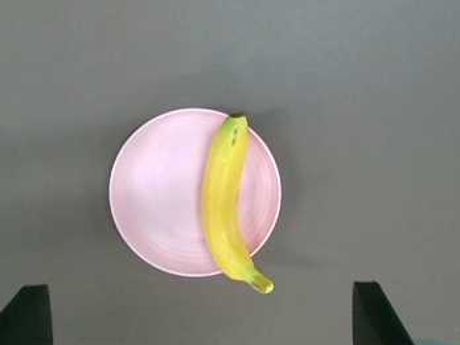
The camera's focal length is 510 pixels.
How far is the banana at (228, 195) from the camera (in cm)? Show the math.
Real size ≈ 16.9 cm
Endpoints: (218, 130), (242, 280)
Size in the image = √((242 - 218)² + (280 - 130)²) = 152 px
Depth = focal length · real size / size in the image = 510 · 16.9 / 152 = 56.7 cm
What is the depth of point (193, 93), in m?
0.599
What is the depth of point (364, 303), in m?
0.135
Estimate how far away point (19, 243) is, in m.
0.613
